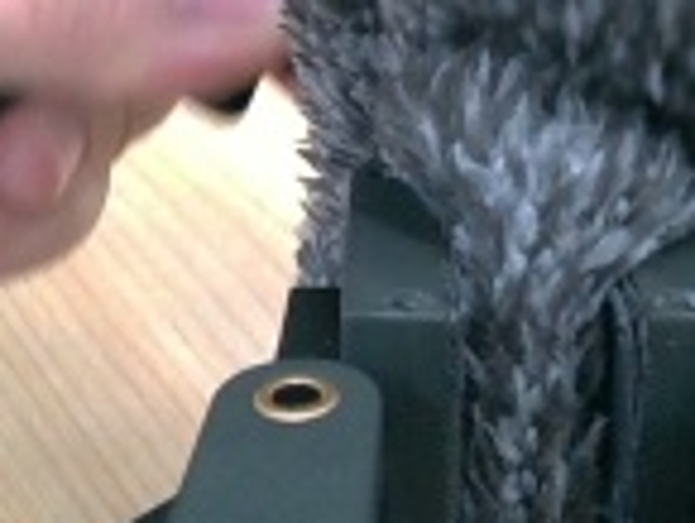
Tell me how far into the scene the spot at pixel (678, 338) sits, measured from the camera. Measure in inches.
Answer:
About 2.9 in.
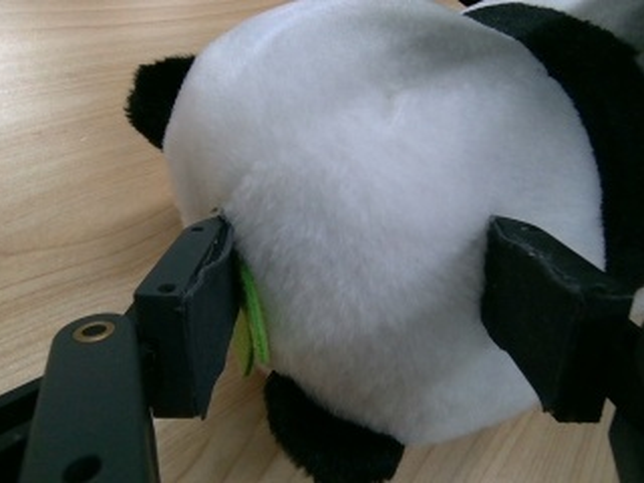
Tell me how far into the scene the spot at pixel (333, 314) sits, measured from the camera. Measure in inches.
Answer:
About 4.2 in.
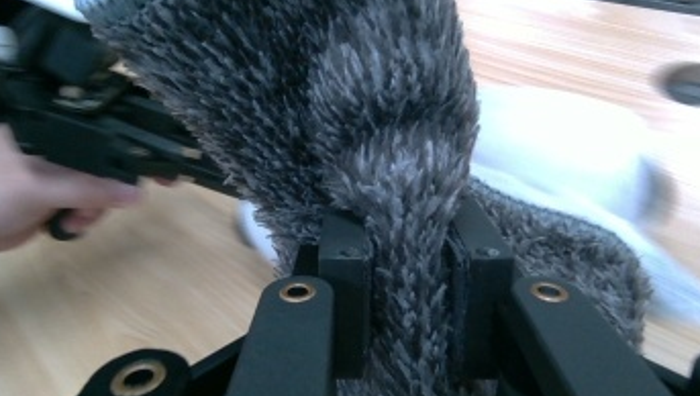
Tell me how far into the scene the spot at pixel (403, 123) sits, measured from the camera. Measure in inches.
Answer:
About 3.3 in.
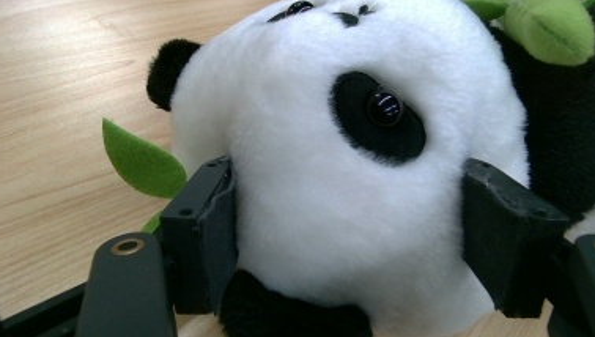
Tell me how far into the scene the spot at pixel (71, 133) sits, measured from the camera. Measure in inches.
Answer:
About 6.6 in.
